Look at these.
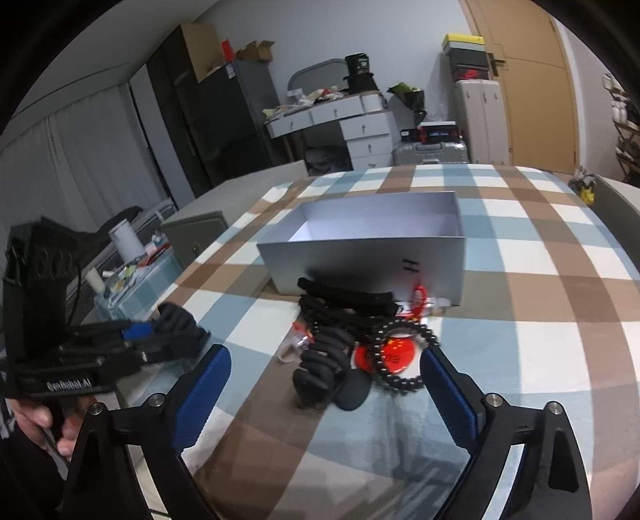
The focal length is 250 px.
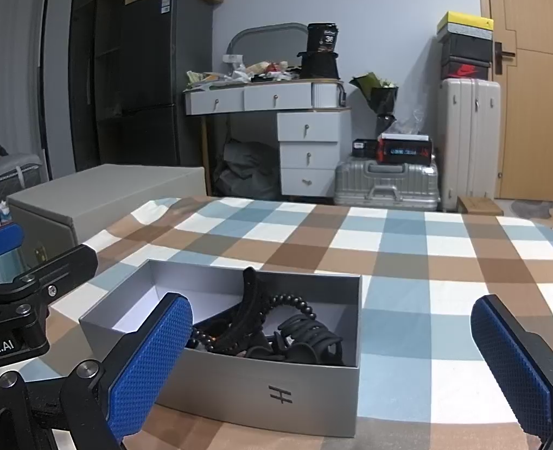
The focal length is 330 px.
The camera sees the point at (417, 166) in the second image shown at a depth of 133.7 centimetres.
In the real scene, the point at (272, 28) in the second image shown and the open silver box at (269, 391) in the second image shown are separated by 222.0 centimetres, point to point.
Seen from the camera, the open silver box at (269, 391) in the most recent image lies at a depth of 16.6 centimetres.
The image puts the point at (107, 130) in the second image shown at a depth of 226.3 centimetres.
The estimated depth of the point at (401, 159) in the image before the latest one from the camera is 131.7 centimetres.
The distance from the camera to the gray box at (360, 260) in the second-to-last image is 19.1 centimetres.
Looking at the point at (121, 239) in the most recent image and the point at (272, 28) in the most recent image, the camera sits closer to the point at (121, 239) in the most recent image.
